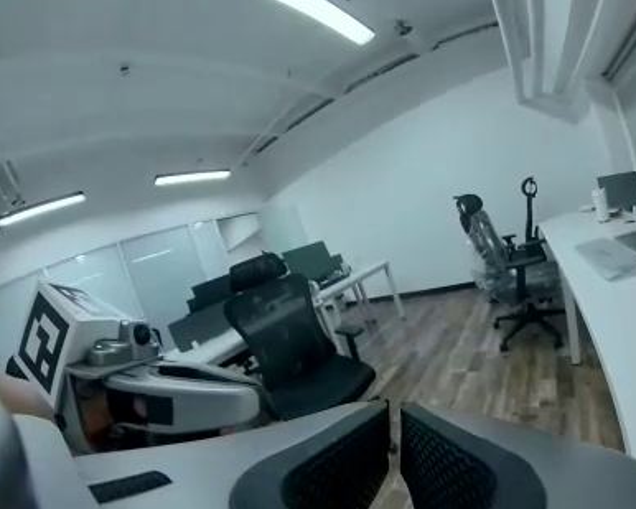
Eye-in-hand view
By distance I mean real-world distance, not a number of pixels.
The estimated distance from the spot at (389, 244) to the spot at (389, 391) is 2.30 m.
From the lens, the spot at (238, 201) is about 4.93 m away.
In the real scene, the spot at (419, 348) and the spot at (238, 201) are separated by 4.24 m, point to point.
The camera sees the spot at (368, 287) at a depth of 4.03 m.
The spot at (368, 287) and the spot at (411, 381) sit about 2.50 m from each other.
